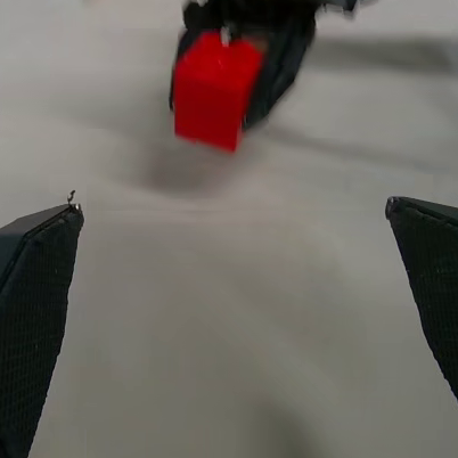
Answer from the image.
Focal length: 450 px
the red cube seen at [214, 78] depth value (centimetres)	18
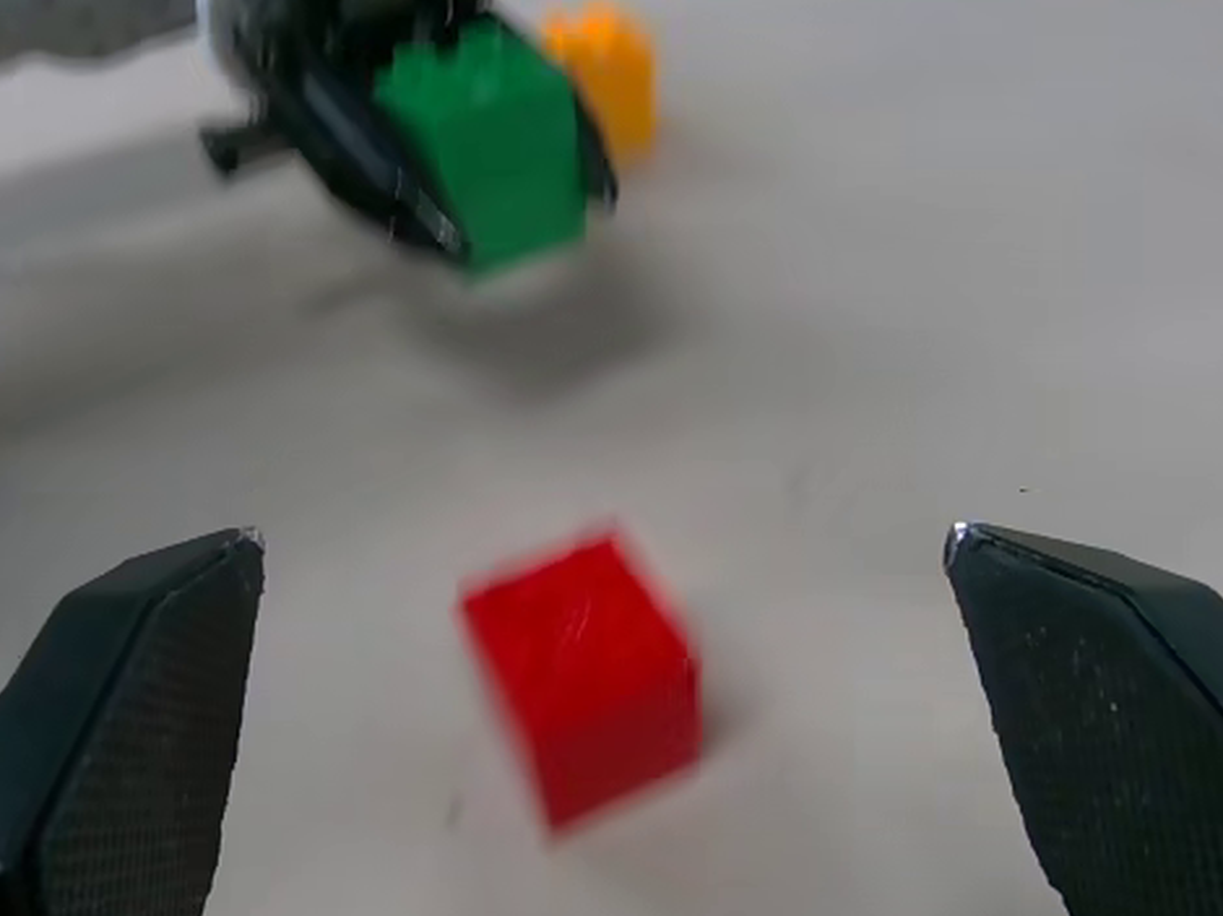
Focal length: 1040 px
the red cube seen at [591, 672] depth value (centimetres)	16
